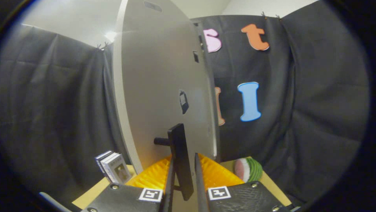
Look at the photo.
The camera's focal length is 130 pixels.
- What distance is the round striped watermelon-like ball at (248, 169) from the camera at, in centimeters? Reply in plain English.
- I'd estimate 57 cm.
- Give the depth of the ribbed orange mat at (219, 176) relative to the camera. In centimeters, please. Reply in plain English.
- I'd say 9 cm.
- Tell me: pixel (248, 190) or pixel (259, 65), which is nearer the camera? Reply in plain English.
- Pixel (248, 190), it seems.
- From the camera, how far is pixel (226, 106), in centimeters? Reply in plain English.
- The depth is 89 cm.
- What's the spatial distance between the round striped watermelon-like ball at (248, 169) and pixel (252, 99), in centimeters? Reply in plain English.
- Roughly 55 cm in a straight line.
- Depth estimate for pixel (248, 65), please. In centimeters, please. Reply in plain English.
- 81 cm.
- Estimate the distance that separates the ribbed orange mat at (219, 176) and pixel (259, 65). In centimeters, please. Reply in plain English.
- Roughly 95 cm.
- Report the point-to-point distance between pixel (248, 190) and pixel (248, 65). In centimeters, please. Reply in plain English.
- 94 cm
